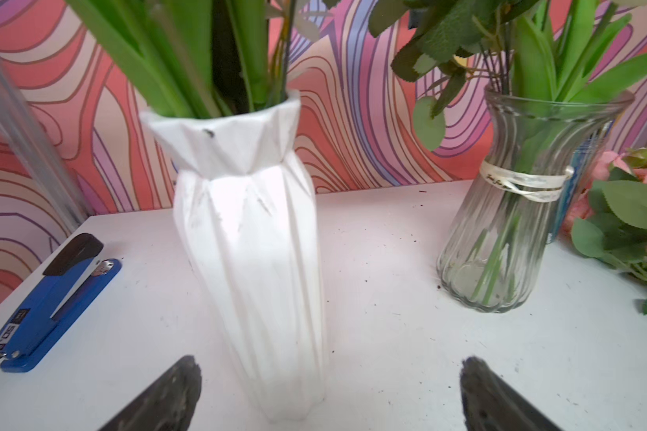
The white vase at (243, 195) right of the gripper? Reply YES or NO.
NO

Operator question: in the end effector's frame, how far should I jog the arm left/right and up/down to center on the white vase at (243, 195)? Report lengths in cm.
left 3.5 and up 4.6

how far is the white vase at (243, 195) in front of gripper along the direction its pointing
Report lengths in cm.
4.5

